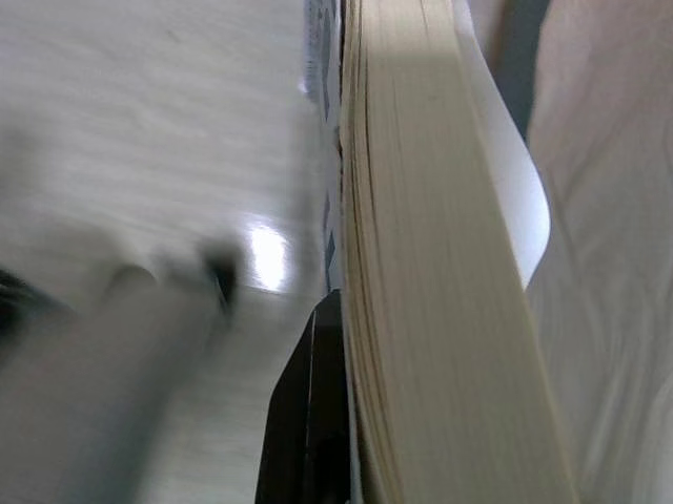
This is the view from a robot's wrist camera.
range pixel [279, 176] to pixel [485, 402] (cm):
60.3
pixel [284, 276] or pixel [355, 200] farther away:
pixel [284, 276]
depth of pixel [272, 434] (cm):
6.8
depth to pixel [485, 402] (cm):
6.3
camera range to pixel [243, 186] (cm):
63.6
